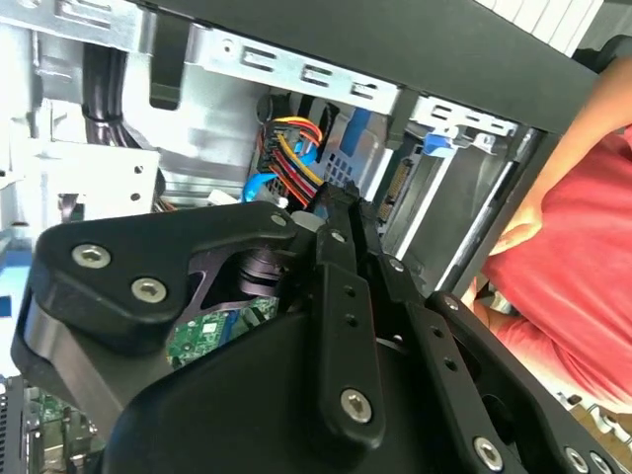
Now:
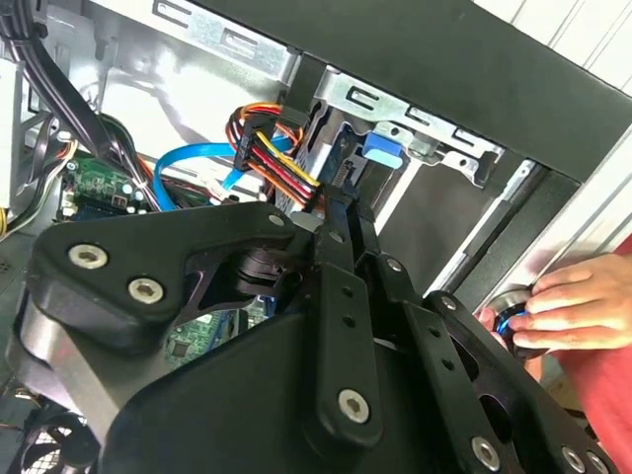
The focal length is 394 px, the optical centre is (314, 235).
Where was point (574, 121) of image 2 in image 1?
[563, 96]
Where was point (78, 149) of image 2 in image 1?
hidden
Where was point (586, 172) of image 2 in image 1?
[566, 127]
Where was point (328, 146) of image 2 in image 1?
[388, 151]
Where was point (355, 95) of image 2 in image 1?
[436, 110]
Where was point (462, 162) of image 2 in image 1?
[485, 140]
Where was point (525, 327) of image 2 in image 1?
hidden
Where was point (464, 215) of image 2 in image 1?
[473, 177]
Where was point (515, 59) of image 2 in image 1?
[537, 61]
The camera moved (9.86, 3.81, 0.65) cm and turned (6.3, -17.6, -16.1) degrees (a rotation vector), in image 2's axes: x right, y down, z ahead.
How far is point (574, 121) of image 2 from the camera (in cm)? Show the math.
Same point in image 1: (563, 96)
Lens distortion: small
With the camera's turn undone = (563, 96) rotated by (-6.3, 17.6, 16.1) degrees = (805, 222)
Shift in x = 805 - 574 = 231 px
Pixels from centre = 805 - 314 = 491 px
Depth = (focal length * move right - pixels from centre * move ahead) / shift = (394 * 9.86 - 491 * 0.65) / 231 = (3884.84 - 319.15) / 231 = 3565.69 / 231 = 15.4 cm
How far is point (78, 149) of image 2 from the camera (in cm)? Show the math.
Same point in image 1: hidden, so can't triangulate
Estimated depth: about 30.3 cm
